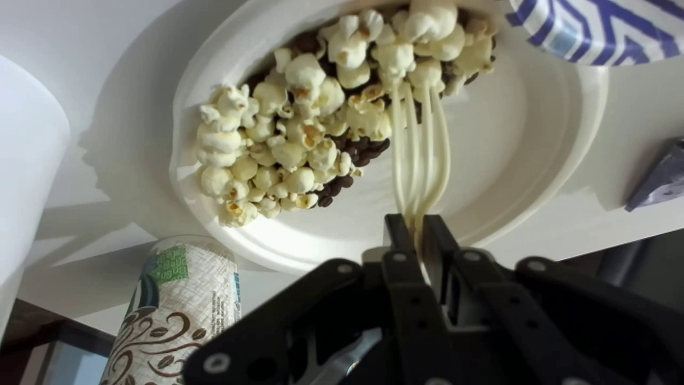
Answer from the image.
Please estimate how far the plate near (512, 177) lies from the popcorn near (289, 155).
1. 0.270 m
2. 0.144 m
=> 2
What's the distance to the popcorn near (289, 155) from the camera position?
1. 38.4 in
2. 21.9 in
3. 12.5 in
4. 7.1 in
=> 4
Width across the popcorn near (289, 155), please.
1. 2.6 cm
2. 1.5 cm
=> 2
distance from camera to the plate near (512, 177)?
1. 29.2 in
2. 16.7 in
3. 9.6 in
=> 3
